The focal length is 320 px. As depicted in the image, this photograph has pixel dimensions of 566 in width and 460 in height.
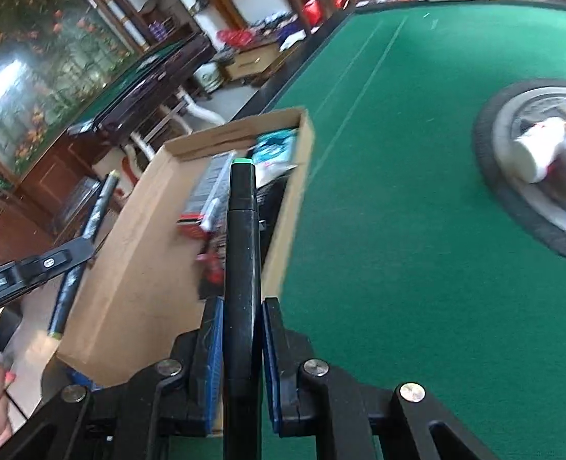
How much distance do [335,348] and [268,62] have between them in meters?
2.510

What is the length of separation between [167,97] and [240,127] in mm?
1450

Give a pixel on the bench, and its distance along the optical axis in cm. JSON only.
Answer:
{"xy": [425, 287], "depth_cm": 19.2}

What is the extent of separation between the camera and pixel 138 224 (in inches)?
13.95

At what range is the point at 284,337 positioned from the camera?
99 mm

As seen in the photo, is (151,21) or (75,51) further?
(151,21)

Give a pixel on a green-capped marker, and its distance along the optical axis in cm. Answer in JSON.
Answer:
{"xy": [242, 287], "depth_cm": 12.4}

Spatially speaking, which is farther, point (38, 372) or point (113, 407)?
point (38, 372)

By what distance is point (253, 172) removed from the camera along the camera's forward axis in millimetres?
159

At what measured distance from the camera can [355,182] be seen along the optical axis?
10.90 inches

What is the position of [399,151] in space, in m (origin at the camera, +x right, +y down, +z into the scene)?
(0.110, -0.071, 0.274)

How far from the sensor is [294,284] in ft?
0.789

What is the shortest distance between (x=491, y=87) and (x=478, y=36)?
0.149 metres

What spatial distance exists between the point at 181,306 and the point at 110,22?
3.421 meters

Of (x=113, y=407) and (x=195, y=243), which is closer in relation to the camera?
(x=113, y=407)

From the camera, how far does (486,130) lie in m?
0.239

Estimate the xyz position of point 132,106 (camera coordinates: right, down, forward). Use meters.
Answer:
(-0.752, -0.634, 1.394)

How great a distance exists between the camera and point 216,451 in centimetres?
17.6

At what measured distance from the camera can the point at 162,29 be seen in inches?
105.56
